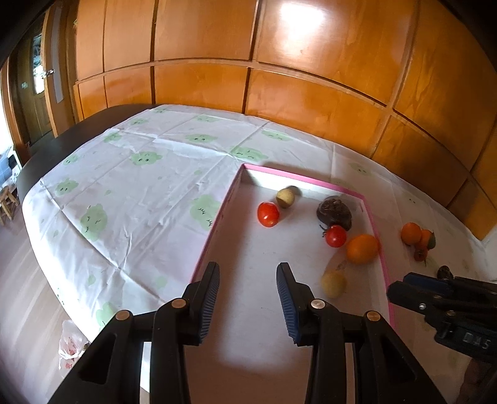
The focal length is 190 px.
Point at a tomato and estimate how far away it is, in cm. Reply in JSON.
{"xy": [268, 213], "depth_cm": 20.4}
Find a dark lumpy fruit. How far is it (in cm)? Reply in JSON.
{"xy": [332, 211], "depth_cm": 21.7}
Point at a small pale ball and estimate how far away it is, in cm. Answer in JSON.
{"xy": [285, 198], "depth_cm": 23.1}
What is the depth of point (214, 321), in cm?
14.1
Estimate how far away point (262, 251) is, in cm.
19.5
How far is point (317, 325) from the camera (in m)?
0.07
